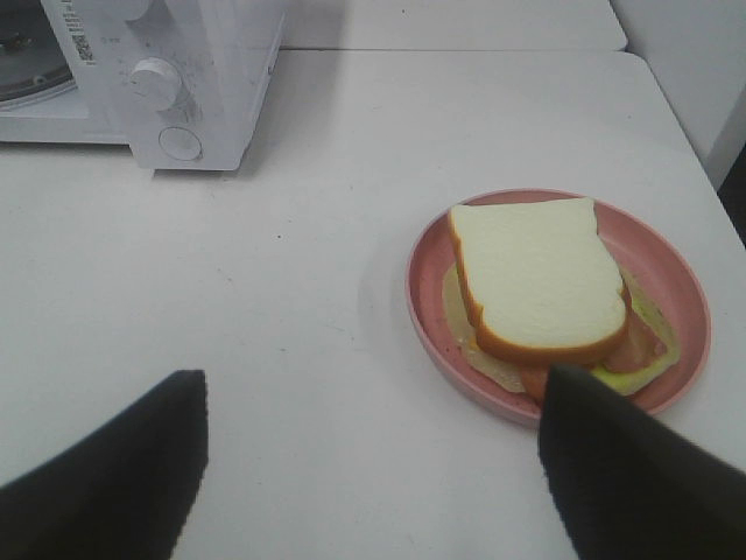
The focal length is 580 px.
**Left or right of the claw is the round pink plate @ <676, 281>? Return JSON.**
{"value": "right"}

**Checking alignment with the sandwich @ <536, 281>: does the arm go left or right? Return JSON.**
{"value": "right"}

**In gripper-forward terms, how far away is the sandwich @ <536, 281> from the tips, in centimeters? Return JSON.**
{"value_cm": 25.1}

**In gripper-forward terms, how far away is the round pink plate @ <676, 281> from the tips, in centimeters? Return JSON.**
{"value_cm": 28.7}

